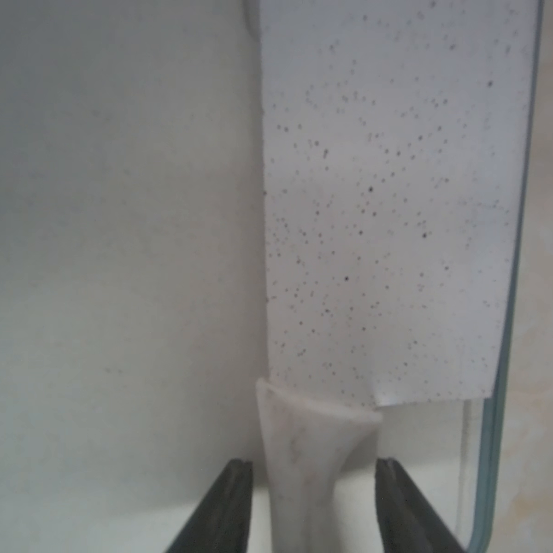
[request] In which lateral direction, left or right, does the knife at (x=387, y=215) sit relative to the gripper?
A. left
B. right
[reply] B. right
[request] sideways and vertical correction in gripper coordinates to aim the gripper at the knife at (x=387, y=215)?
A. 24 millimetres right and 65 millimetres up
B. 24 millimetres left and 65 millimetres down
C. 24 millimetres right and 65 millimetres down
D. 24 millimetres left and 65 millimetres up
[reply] A. 24 millimetres right and 65 millimetres up
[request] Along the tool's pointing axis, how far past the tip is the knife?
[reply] 20 millimetres.
